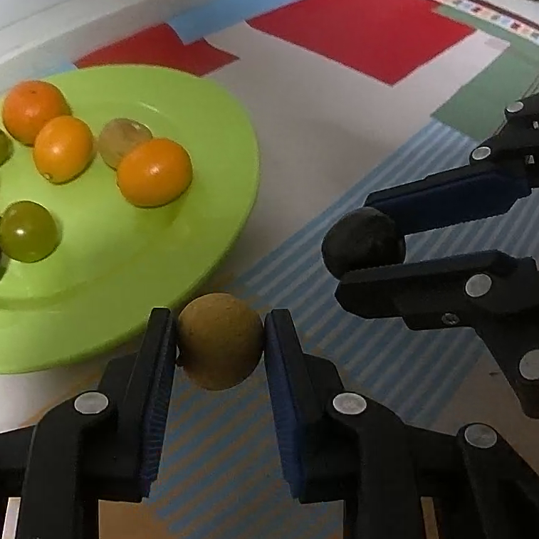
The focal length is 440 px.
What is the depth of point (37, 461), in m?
0.061
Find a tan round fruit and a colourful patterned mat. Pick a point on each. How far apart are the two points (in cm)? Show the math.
Tan round fruit: at (221, 340), depth ≈ 11.2 cm
Colourful patterned mat: at (366, 33), depth ≈ 33.2 cm
Gap in the image plane ≈ 22.0 cm
Depth gap = 33.2 − 11.2 = 22.0 cm
Total distance = √(gap in the image plane² + depth gap²) = √(22.0² + 22.0²) = 31.1 cm
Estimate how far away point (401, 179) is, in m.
0.212
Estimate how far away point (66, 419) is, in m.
0.072
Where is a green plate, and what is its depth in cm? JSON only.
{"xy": [218, 124], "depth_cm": 22.9}
